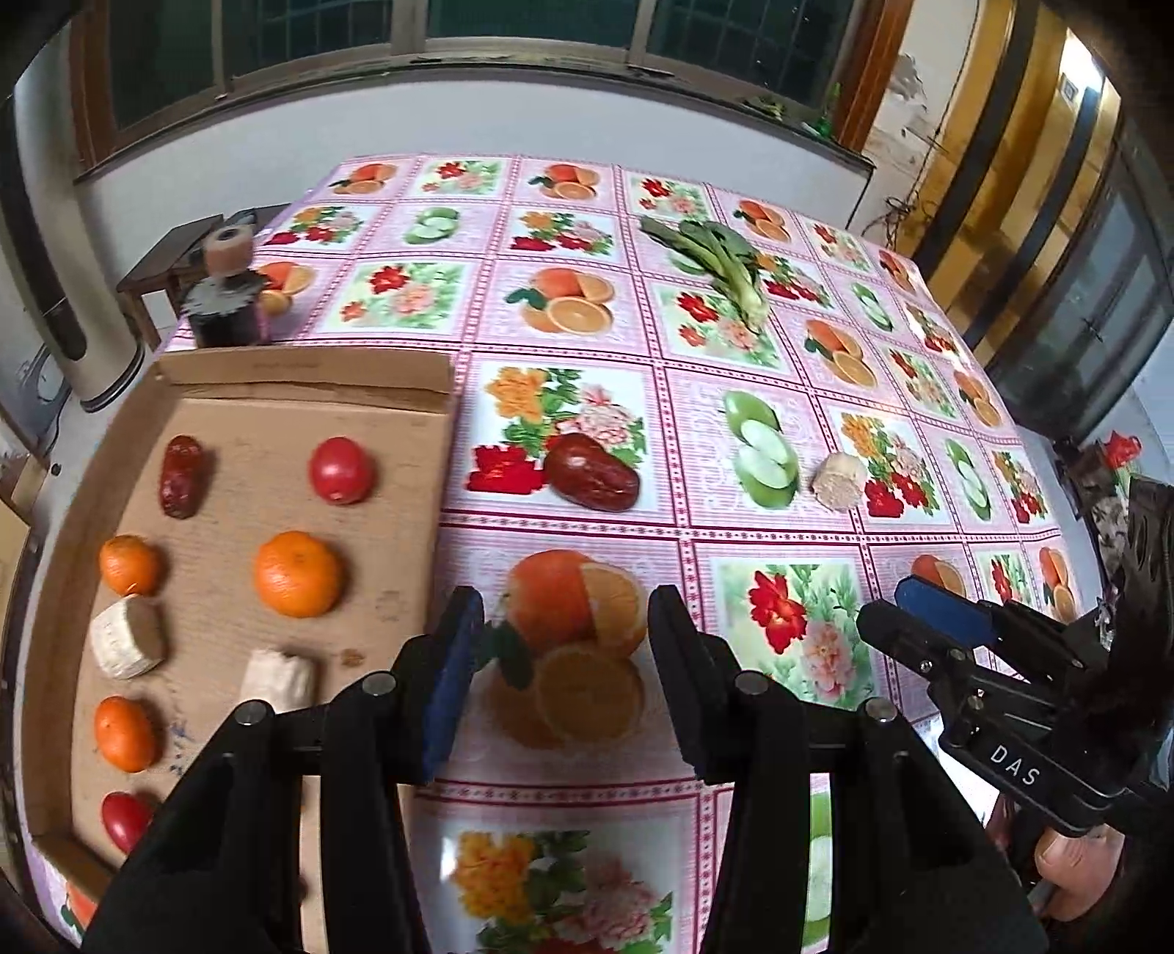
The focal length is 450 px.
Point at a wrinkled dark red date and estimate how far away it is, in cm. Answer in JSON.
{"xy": [580, 472], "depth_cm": 20.5}
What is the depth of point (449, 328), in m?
0.284
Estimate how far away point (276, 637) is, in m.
0.156
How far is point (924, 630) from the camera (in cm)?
12.2
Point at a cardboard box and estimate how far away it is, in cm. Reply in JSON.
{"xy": [258, 409], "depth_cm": 22.1}
